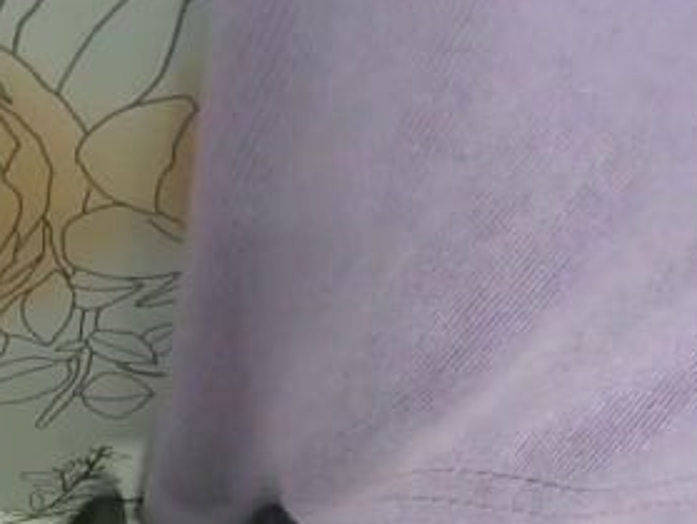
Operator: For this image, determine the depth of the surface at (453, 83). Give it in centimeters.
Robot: 9.2 cm
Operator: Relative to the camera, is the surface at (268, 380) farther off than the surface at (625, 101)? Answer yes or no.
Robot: yes
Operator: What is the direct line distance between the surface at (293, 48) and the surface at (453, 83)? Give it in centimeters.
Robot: 1.5 cm
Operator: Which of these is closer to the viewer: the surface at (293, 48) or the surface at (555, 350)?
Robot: the surface at (293, 48)
